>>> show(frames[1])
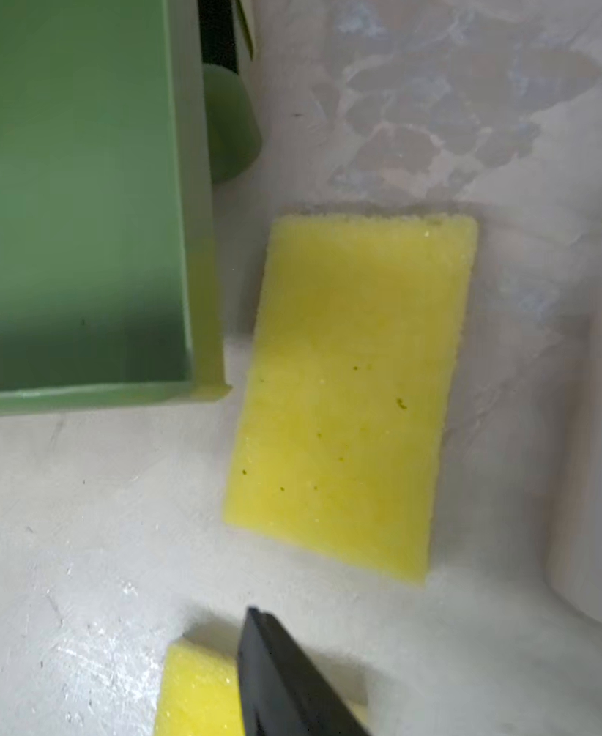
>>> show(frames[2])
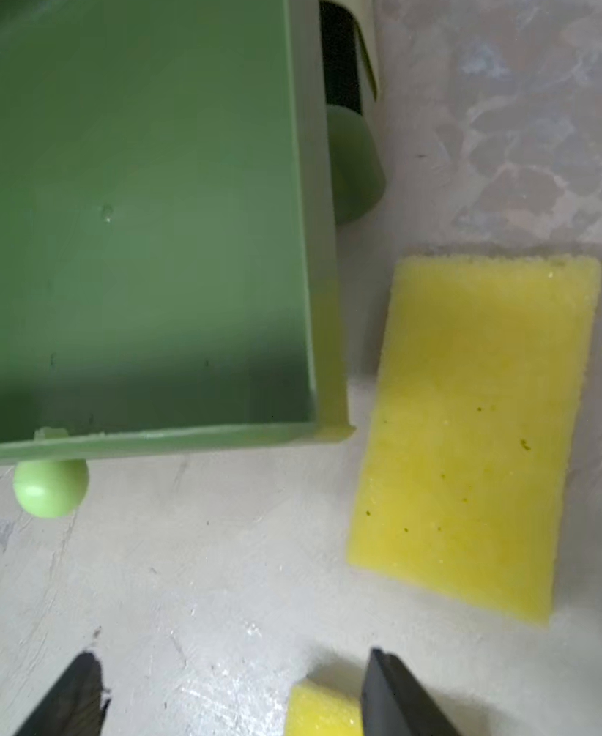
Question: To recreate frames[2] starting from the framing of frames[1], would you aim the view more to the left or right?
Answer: left

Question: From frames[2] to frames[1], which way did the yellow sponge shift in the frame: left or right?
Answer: left

